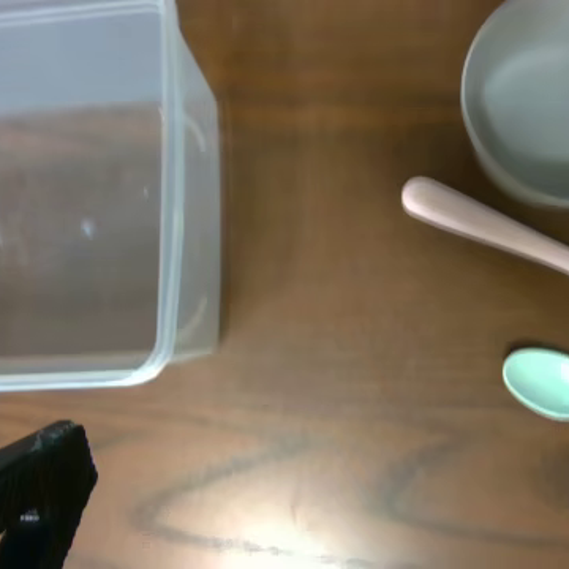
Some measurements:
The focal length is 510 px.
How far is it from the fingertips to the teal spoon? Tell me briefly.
0.213 meters, roughly.
